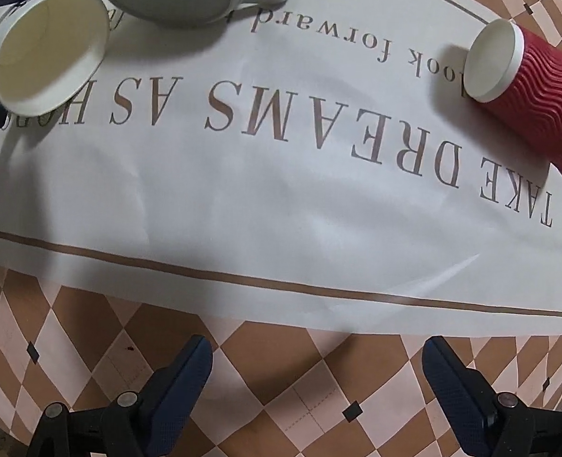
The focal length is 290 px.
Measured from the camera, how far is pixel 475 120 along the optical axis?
0.492 ft

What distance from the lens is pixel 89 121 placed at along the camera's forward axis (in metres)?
0.136

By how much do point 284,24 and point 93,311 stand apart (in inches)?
7.87

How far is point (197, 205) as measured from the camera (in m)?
0.145

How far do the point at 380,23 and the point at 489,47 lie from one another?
0.068 meters

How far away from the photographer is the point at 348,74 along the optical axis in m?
0.143

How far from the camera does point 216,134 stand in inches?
5.61

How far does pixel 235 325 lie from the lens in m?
0.151

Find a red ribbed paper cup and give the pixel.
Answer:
[550, 99]

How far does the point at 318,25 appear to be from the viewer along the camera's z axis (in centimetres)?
14.0

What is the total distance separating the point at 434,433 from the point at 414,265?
6.09 inches

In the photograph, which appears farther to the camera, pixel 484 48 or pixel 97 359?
pixel 97 359

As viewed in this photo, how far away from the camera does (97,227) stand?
142 millimetres

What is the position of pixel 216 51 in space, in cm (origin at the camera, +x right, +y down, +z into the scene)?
(-3.8, -9.9, 13.8)

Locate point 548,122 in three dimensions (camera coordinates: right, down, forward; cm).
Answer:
(14.6, -6.7, 10.3)

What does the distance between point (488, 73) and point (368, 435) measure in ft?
0.832

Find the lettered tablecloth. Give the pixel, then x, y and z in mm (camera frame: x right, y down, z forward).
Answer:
[271,202], at (-5, -13, 147)
